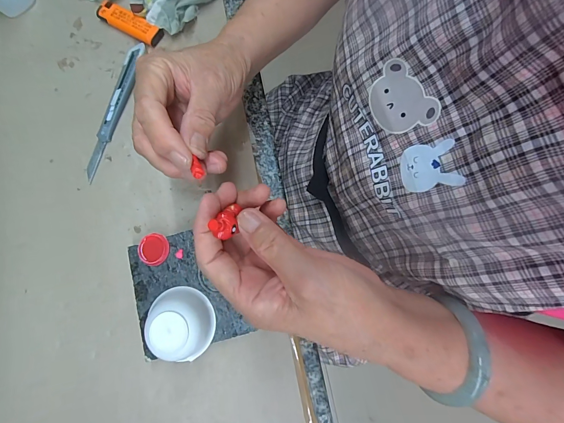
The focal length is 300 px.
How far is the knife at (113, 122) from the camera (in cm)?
32.4
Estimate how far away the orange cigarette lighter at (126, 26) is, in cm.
34.7
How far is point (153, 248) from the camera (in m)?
0.27
